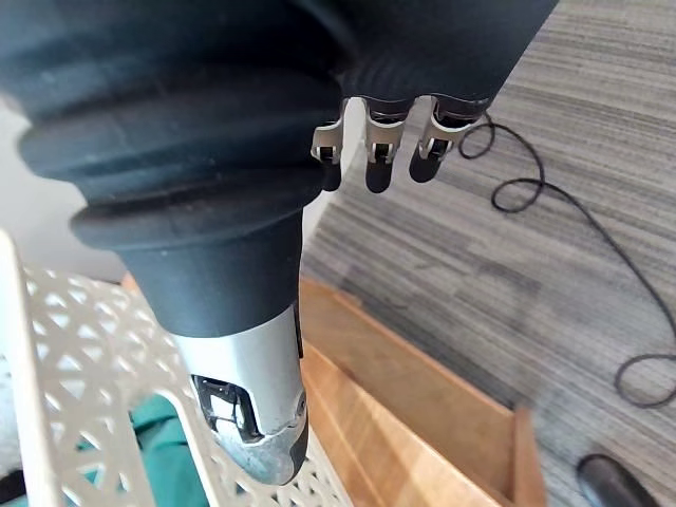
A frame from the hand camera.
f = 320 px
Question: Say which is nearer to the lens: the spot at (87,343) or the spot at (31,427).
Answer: The spot at (31,427) is nearer.

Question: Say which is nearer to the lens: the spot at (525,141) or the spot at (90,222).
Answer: The spot at (90,222) is nearer.

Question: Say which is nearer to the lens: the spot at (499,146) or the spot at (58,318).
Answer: The spot at (58,318) is nearer.

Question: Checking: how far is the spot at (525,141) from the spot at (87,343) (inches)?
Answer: It comes to 27.7 in.

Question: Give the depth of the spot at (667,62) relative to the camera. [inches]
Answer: About 20.1 in.

